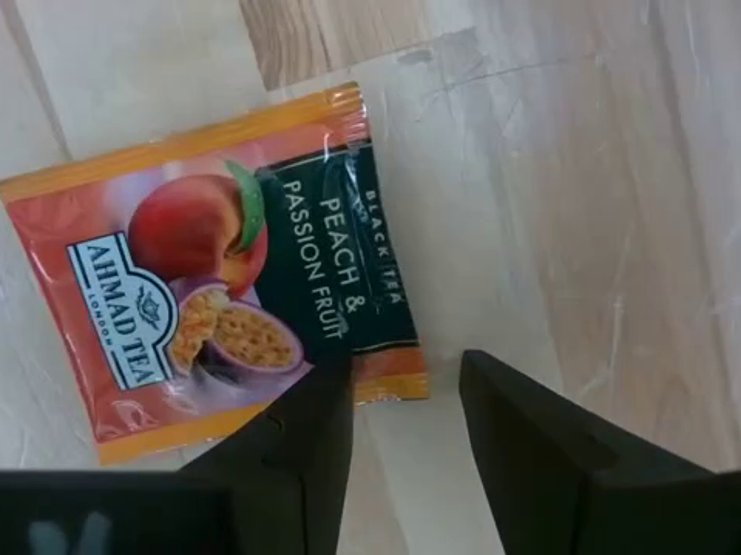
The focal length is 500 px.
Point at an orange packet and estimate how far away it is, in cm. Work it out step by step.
Pixel: (203, 236)
Edge pixels: (60, 331), (388, 240)
Size in the image = sqrt((388 - 60)**2 + (331 - 240)**2) = 340 px
Physical size ~ 7.3 cm
Depth = focal length * physical size / size in the image = 500 * 7.3 / 340 = 10.7 cm
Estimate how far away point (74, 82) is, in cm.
10.3
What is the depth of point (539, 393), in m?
0.082
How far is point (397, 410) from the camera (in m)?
0.112
